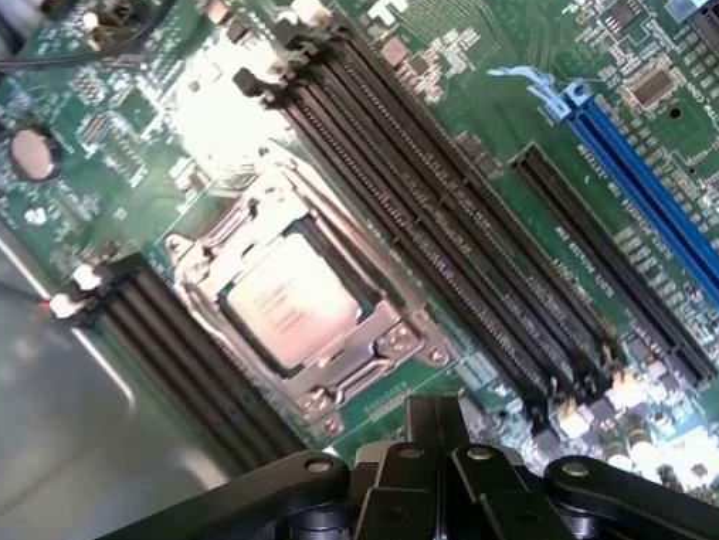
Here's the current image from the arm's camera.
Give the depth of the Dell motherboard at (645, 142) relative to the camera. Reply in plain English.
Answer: The distance from the camera to the Dell motherboard at (645, 142) is 0.159 m.
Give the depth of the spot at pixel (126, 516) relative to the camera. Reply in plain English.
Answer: The distance from the camera to the spot at pixel (126, 516) is 0.218 m.
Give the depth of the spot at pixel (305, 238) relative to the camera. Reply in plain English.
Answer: The distance from the camera to the spot at pixel (305, 238) is 0.198 m.
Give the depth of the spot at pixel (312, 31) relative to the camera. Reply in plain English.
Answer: The distance from the camera to the spot at pixel (312, 31) is 0.169 m.
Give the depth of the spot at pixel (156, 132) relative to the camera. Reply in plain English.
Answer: The distance from the camera to the spot at pixel (156, 132) is 0.213 m.
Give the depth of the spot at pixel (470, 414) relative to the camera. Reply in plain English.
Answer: The distance from the camera to the spot at pixel (470, 414) is 0.202 m.
